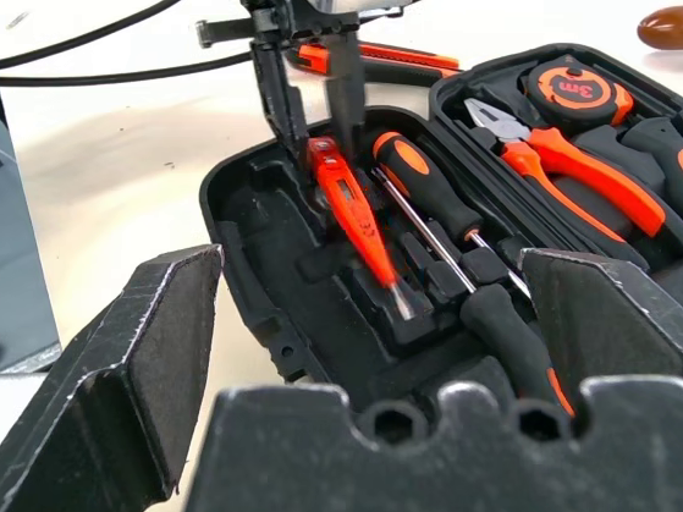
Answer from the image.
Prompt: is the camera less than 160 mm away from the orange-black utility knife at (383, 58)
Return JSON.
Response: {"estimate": false}

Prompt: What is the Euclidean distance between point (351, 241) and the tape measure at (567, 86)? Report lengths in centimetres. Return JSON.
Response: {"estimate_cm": 18.1}

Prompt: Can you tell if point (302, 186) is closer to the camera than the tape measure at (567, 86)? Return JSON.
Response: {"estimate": true}

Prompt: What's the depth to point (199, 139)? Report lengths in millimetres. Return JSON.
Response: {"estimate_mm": 325}

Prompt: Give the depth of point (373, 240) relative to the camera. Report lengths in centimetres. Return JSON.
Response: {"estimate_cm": 23.1}

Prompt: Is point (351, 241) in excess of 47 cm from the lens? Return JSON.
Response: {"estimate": false}

